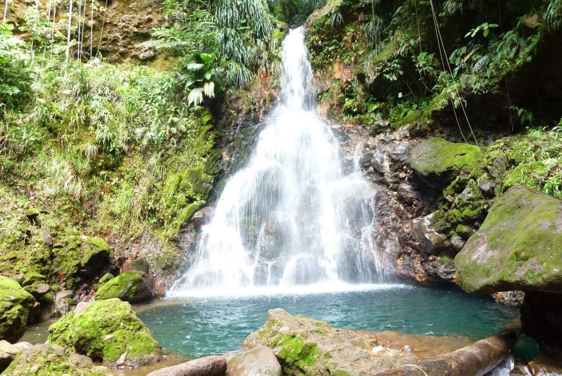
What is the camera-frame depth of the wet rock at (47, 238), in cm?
694.9
